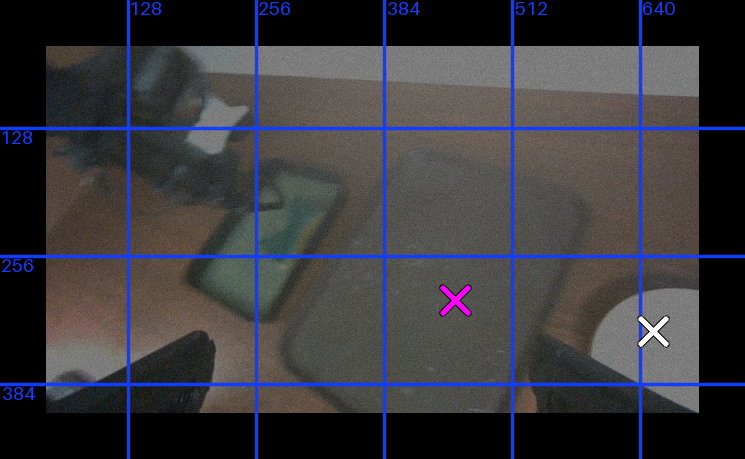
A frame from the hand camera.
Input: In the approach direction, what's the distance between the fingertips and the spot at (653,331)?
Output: 8.4 inches
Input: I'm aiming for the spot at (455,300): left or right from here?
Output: Right
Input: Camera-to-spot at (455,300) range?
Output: 17.4 inches
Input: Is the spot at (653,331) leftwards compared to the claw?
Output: No
